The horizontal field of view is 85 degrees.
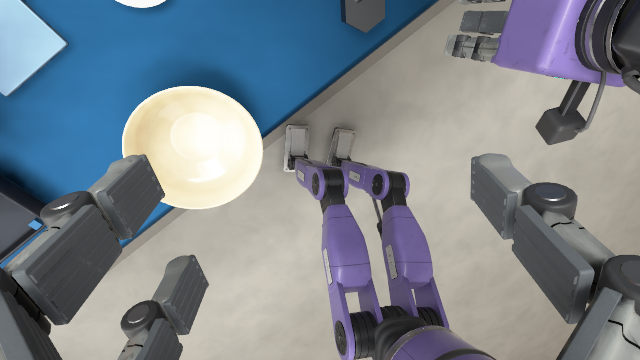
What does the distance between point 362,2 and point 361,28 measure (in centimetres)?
2.7

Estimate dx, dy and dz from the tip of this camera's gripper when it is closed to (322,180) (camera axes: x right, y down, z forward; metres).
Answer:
(0.007, -0.008, 0.831)

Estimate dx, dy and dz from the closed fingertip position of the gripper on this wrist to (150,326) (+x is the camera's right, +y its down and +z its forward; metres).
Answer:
(-0.066, 0.047, -0.018)

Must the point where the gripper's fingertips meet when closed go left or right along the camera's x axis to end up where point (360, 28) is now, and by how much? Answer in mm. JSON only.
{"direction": "right", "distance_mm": 48}

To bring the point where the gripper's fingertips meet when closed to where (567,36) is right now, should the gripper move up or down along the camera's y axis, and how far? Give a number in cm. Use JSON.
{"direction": "up", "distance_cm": 10.6}

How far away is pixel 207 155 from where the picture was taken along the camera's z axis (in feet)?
1.481

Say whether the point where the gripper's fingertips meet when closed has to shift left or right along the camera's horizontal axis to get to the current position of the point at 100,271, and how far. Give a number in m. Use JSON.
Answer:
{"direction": "left", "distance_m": 0.067}

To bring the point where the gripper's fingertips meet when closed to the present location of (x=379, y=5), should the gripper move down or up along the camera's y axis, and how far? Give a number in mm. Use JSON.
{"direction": "up", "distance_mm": 213}

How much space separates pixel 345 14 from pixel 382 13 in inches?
1.79

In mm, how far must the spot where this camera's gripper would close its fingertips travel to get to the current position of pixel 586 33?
215

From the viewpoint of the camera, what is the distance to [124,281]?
155.8 cm

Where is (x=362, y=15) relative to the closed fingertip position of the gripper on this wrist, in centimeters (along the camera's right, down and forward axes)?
(4.9, -20.1, 25.5)

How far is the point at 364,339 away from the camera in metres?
0.790

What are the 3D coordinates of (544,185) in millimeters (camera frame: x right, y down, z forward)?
(74, 2, 115)

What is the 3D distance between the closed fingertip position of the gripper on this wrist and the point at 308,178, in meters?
0.953

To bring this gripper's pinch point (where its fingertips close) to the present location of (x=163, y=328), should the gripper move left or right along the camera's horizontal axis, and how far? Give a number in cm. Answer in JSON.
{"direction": "left", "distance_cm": 6.0}

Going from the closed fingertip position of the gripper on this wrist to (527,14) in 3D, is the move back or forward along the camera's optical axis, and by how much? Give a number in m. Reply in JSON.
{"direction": "forward", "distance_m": 0.100}

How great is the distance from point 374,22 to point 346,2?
0.137ft

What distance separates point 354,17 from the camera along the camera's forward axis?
407mm

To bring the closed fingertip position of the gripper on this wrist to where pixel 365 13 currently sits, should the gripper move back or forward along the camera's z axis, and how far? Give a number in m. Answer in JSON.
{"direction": "forward", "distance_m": 0.255}
